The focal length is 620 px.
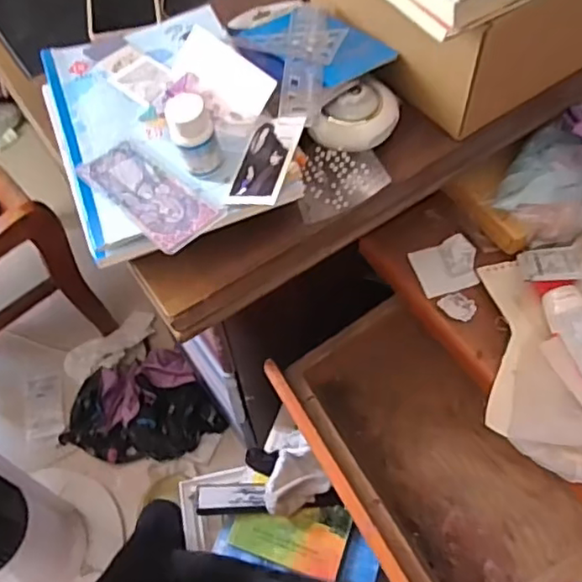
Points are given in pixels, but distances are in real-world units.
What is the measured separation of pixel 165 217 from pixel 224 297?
83mm

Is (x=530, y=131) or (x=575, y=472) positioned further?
(x=530, y=131)

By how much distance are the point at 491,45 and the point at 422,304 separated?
0.280 meters

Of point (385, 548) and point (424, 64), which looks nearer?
point (424, 64)

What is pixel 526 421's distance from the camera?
588mm

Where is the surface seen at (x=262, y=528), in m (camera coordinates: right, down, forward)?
(-0.039, 0.318, 0.829)

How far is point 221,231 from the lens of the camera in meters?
0.523

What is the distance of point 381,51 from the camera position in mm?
575

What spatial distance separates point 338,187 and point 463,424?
1.188ft

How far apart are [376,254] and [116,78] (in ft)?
1.125

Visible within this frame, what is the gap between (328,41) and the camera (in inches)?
22.83

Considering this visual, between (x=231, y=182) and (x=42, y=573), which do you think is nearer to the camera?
(x=231, y=182)

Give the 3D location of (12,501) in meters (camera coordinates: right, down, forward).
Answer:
(-0.400, 0.302, 0.880)

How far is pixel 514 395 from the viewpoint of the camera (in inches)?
23.57

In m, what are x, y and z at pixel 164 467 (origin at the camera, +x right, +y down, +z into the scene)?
(-0.248, 0.343, 1.201)

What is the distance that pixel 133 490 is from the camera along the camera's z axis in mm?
1209

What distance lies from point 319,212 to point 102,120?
21.5cm

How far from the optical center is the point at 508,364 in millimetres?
614

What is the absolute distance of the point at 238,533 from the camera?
82.7cm

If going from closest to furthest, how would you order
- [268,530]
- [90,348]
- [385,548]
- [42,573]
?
[385,548] → [268,530] → [42,573] → [90,348]

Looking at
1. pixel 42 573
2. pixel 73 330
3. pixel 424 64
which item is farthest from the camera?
pixel 73 330

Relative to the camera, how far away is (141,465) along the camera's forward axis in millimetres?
1230

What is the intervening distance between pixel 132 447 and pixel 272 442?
17.73 inches
